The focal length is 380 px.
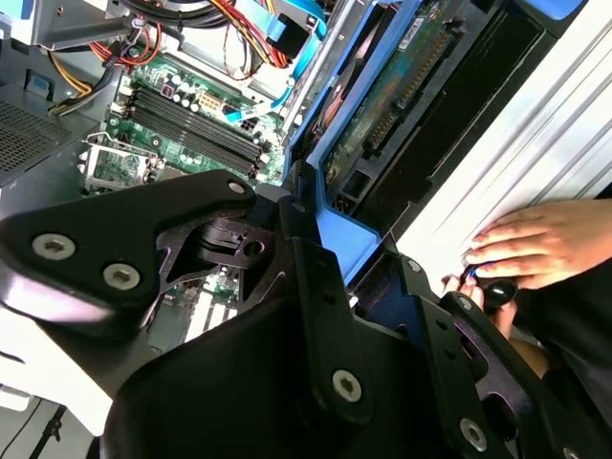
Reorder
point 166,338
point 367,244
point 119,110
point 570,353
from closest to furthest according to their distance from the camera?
point 367,244 < point 119,110 < point 166,338 < point 570,353

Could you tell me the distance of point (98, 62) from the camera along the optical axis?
35.7 centimetres

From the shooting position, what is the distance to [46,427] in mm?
1282

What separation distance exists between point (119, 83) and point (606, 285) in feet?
2.033

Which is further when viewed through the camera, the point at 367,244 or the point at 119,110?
the point at 119,110

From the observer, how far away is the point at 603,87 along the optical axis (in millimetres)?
377

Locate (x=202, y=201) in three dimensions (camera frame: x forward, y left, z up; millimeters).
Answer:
(97, 26, 7)

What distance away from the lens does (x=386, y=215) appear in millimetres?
139

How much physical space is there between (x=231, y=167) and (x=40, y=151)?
16.7 cm

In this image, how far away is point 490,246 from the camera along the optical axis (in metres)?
0.448

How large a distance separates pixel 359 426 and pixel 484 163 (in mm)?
421

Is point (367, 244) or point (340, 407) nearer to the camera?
point (340, 407)

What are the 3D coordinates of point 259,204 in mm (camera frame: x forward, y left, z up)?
(117, 14, 7)

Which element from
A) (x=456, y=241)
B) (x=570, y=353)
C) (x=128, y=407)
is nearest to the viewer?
(x=128, y=407)

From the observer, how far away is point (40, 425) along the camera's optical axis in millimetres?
1293

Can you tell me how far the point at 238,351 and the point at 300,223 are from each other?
0.049 meters

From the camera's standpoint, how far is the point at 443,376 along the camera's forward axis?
7.9cm

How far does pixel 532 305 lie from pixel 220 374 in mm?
617

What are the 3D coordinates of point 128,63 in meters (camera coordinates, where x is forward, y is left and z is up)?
(0.325, 0.153, 0.142)

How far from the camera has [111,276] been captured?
0.216 feet

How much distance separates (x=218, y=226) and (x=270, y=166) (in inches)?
12.05

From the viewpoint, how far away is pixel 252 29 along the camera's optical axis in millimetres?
282

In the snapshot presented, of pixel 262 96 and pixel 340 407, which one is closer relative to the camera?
pixel 340 407
